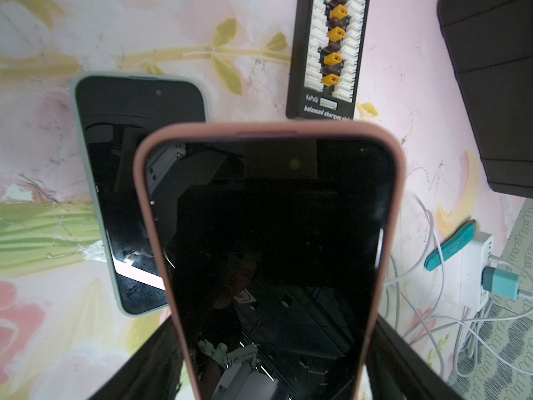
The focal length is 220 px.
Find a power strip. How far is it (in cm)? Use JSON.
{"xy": [476, 252], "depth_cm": 42.1}
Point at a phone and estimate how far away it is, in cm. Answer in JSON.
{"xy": [125, 106], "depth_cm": 13.9}
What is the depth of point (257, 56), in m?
0.18
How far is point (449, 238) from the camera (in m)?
0.40
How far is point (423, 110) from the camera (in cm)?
30.4
